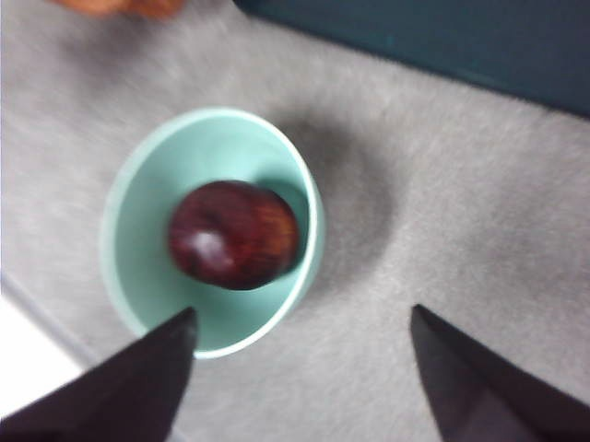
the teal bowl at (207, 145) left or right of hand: left
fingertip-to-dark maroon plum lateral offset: left by 3.4 cm
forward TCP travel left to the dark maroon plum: 7.9 cm
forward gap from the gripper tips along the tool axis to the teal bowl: 12.0 cm
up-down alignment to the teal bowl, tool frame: up by 2.9 cm
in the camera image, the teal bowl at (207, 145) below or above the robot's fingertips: above
